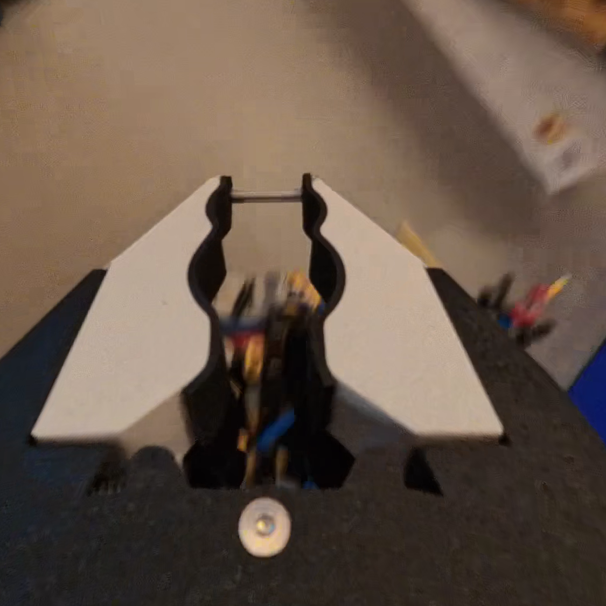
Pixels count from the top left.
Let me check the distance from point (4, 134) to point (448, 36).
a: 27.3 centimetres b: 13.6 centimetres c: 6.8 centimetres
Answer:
a
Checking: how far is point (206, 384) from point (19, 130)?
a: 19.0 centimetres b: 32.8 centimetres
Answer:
a
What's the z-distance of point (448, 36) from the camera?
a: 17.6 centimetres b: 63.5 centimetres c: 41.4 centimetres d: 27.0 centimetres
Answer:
d
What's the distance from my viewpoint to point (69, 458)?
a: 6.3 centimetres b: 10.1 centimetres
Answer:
a
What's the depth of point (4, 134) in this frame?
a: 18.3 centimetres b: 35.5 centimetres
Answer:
a
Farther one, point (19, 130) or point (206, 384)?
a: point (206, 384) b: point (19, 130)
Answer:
b
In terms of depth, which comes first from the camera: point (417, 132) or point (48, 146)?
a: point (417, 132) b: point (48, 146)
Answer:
b
